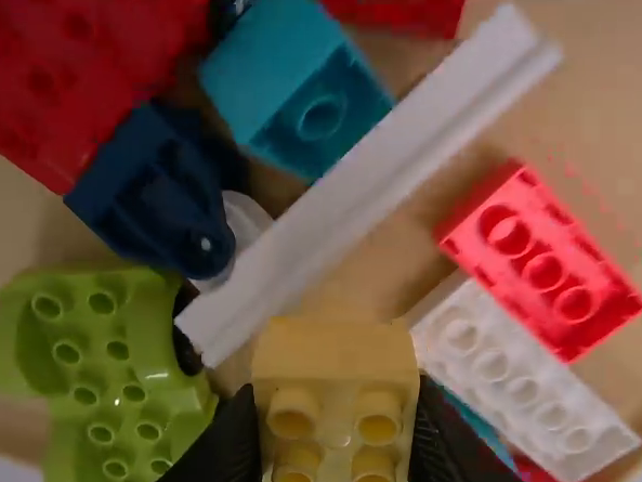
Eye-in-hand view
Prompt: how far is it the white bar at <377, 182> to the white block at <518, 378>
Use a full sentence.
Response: The actual distance between the white bar at <377, 182> and the white block at <518, 378> is close to 8.8 cm.

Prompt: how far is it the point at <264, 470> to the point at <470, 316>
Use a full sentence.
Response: The actual distance between the point at <264, 470> and the point at <470, 316> is close to 7.4 cm.

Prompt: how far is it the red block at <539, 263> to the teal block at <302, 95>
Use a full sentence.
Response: The actual distance between the red block at <539, 263> and the teal block at <302, 95> is close to 8.4 cm.

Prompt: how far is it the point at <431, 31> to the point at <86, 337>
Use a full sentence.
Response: The actual distance between the point at <431, 31> and the point at <86, 337> is close to 12.9 cm.

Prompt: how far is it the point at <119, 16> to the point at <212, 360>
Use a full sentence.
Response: The actual distance between the point at <119, 16> and the point at <212, 360> is close to 8.0 cm.

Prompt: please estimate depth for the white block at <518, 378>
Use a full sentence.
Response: Looking through the camera, the white block at <518, 378> is about 13.4 cm away.

